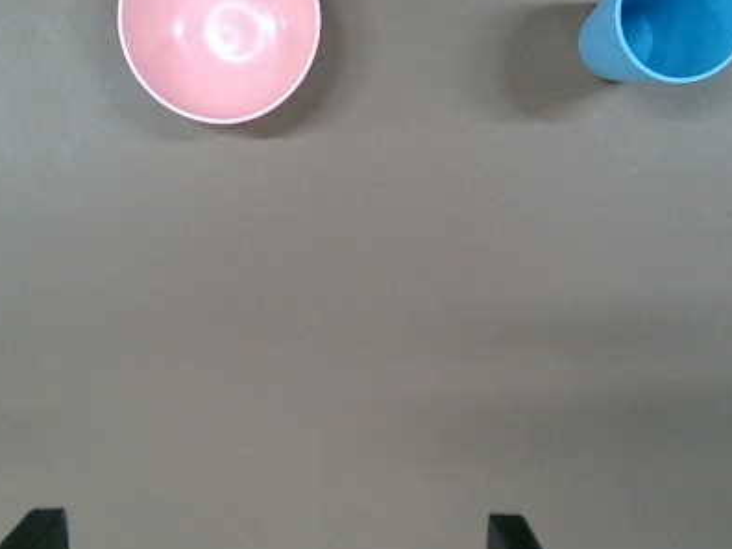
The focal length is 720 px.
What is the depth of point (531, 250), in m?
0.552
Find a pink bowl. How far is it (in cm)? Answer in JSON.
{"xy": [219, 6], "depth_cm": 51.4}
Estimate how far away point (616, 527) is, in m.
0.584
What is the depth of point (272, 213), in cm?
54.8
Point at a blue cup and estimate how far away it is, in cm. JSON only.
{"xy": [673, 24], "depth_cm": 50.0}
